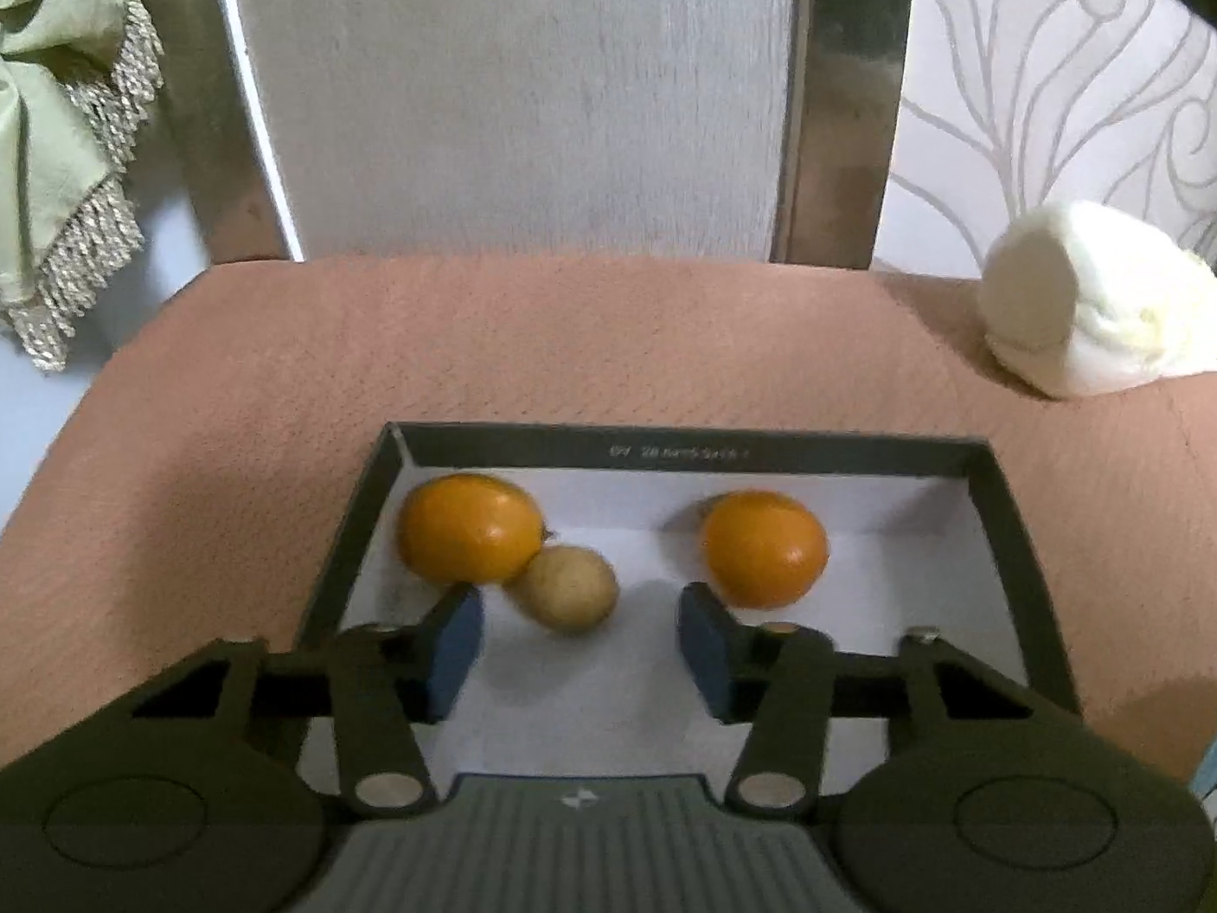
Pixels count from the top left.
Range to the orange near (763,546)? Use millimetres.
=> 158mm
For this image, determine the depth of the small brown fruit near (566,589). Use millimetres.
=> 160mm
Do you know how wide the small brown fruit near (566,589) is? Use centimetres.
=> 2.4cm
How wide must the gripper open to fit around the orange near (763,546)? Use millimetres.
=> 33mm
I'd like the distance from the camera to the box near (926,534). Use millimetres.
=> 177mm
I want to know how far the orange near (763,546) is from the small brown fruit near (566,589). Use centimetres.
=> 5.1cm
